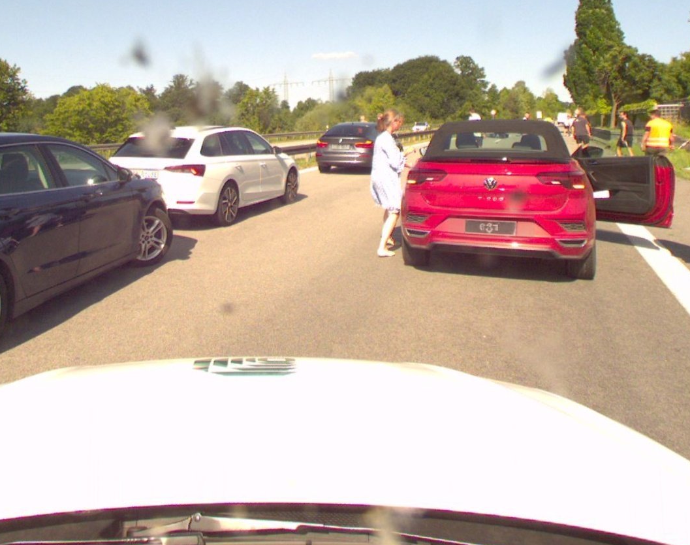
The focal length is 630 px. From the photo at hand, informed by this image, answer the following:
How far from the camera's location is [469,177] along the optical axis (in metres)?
6.20

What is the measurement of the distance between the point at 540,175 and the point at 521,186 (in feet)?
0.68

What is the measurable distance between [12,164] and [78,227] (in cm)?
76

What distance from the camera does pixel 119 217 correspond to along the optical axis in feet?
18.9

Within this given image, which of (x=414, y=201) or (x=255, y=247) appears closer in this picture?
(x=414, y=201)

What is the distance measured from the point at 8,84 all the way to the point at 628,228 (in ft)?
121

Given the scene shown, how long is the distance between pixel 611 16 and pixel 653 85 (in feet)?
37.1

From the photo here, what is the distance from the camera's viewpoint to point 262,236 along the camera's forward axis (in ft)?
27.7

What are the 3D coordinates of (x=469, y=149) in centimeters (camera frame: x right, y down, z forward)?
(116, -119, 630)

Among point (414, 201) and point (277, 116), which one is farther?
point (277, 116)

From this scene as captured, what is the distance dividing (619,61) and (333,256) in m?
48.0

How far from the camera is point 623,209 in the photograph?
7966mm

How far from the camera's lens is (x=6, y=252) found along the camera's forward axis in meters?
4.16

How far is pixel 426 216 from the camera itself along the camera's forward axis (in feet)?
20.7

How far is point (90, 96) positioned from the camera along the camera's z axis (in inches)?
1723

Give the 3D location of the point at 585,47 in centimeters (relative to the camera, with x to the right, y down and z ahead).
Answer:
(2101, -1962, 5740)

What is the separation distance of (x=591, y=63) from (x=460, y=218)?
189ft

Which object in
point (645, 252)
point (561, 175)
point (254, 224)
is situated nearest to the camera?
point (561, 175)

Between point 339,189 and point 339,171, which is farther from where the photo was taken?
point 339,171

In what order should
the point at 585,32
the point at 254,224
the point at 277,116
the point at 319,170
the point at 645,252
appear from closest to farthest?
1. the point at 645,252
2. the point at 254,224
3. the point at 319,170
4. the point at 585,32
5. the point at 277,116

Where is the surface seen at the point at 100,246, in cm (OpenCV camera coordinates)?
(-215, -19, 537)

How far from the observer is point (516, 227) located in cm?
614

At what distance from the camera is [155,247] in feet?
22.3
